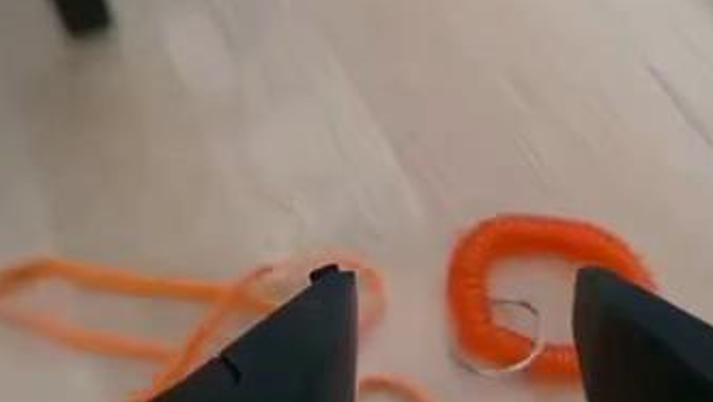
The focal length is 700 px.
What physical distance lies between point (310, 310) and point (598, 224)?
0.450 feet

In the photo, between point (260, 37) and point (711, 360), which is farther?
point (260, 37)

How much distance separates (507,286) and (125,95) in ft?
0.410

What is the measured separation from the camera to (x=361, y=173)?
0.665 ft

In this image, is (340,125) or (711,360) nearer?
(711,360)

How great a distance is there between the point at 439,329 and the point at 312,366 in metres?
0.114

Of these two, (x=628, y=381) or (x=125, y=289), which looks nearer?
(x=628, y=381)

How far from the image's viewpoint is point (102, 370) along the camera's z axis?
0.172 metres

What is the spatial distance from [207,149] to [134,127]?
0.022 m

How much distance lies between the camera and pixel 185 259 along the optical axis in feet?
0.612

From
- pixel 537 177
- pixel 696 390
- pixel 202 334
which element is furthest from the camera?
pixel 537 177

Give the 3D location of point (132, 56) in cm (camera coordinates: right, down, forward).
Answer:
(-6.9, -4.5, 21.6)

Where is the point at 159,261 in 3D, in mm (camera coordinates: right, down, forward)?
(-51, 16, 186)

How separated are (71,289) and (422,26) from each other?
0.134 metres

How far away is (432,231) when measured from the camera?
19.6 centimetres

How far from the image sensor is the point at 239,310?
181 mm

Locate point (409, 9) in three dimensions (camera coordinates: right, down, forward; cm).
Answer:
(1.8, -6.5, 23.4)

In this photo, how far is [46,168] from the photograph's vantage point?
196 mm

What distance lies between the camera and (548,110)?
0.219m

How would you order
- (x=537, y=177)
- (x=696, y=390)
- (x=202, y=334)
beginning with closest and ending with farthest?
(x=696, y=390), (x=202, y=334), (x=537, y=177)

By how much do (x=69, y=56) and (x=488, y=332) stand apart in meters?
0.149

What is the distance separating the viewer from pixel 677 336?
7.7 cm

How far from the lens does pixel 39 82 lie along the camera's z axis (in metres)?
0.209
